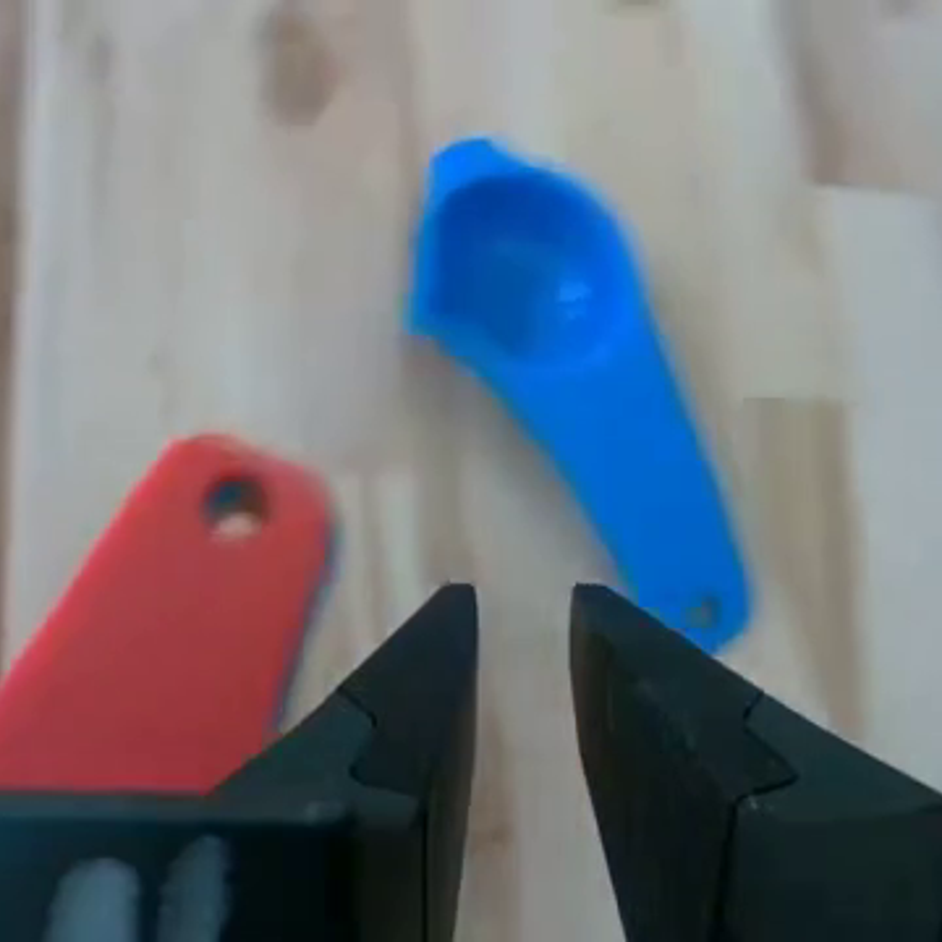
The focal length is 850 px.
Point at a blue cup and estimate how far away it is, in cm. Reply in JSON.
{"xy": [561, 354], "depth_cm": 20.0}
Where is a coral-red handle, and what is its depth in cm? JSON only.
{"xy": [150, 637], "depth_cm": 11.7}
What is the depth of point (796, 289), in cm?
24.8
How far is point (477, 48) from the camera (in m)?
0.24
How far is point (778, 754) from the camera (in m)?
0.06
